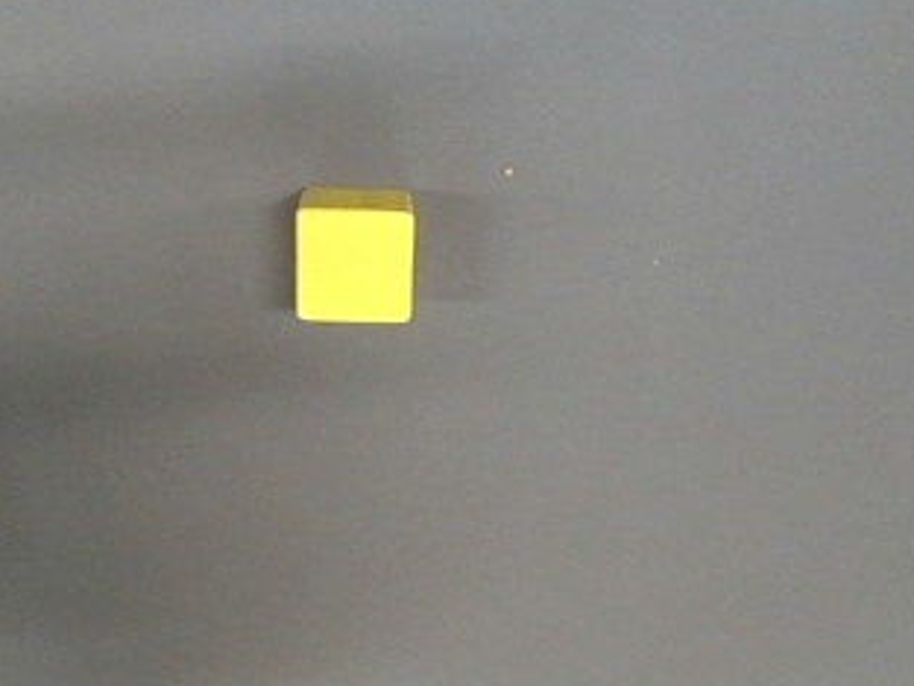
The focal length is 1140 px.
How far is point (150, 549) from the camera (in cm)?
59.3
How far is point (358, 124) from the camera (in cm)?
51.5
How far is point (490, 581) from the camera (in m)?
0.599
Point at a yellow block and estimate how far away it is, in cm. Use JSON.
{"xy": [355, 235], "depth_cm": 48.5}
